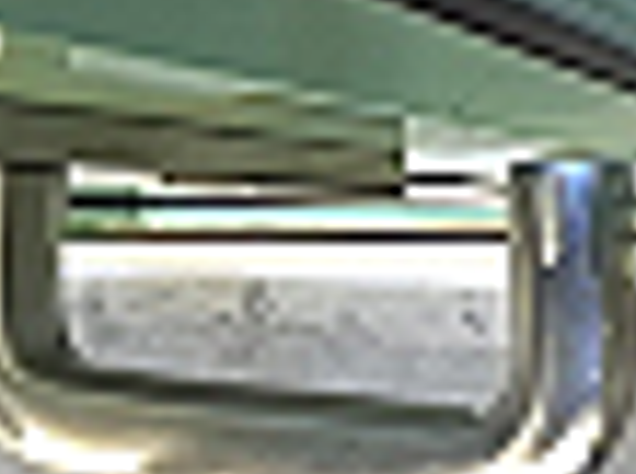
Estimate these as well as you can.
| sensor-to-point <40, 144> distance | 22 centimetres |
| nearer of point <86, 52> and point <17, 237> | Point <86, 52> |
| point <40, 179>-point <352, 17> closer to camera | Point <352, 17> |
| point <5, 283> observed depth | 22 centimetres |
| point <17, 237>–point <144, 52> distance | 10 centimetres |
